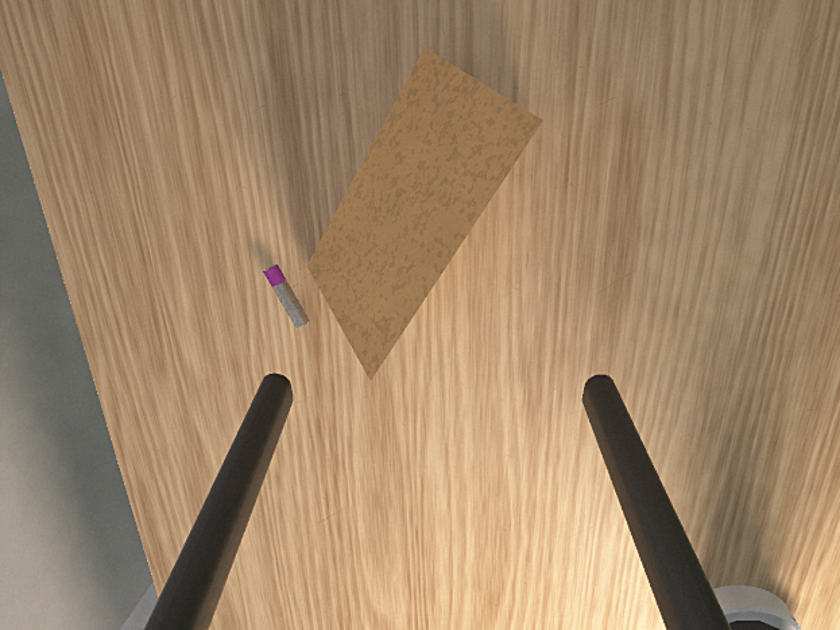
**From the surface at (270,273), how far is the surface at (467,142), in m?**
About 0.160 m.

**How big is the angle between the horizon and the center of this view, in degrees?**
About 67 deg.

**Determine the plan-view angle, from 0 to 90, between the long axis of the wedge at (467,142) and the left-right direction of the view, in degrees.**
About 59 deg.

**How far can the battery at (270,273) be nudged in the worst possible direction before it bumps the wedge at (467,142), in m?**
About 0.017 m.

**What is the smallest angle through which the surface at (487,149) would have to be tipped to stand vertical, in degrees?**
About 40 deg.

